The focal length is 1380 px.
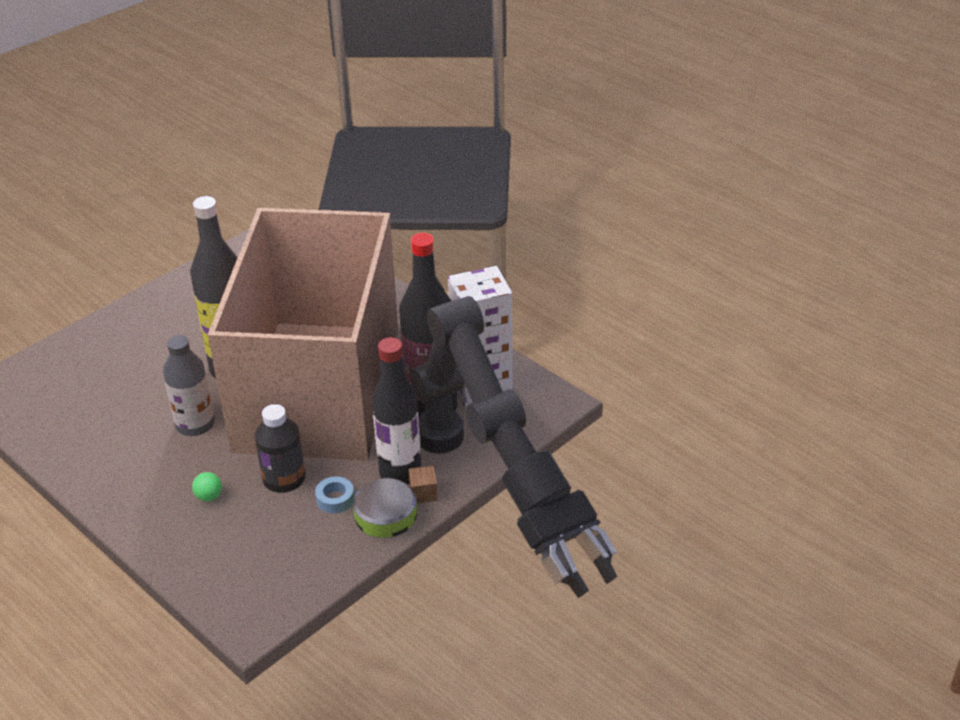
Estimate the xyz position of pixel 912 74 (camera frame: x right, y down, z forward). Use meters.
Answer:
(1.426, -0.941, 4.537)

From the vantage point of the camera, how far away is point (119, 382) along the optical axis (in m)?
2.10

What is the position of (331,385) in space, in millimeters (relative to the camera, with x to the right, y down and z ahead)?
(-202, 35, 1872)

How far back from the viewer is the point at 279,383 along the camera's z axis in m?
1.88

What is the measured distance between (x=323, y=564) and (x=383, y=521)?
0.10 meters

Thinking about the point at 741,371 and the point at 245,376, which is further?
the point at 741,371

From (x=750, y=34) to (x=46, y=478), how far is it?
3476 mm

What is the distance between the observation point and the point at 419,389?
190.8 cm

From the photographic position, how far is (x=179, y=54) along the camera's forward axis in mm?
4749

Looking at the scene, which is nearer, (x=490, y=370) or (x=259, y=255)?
(x=490, y=370)

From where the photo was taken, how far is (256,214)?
6.718 ft

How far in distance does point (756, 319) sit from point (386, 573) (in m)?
1.99

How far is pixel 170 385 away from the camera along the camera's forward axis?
6.390 ft

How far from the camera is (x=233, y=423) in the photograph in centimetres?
193.7

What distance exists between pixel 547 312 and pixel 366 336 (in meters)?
1.76

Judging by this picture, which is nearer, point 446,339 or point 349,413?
point 446,339

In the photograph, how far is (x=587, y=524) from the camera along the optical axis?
166.7cm
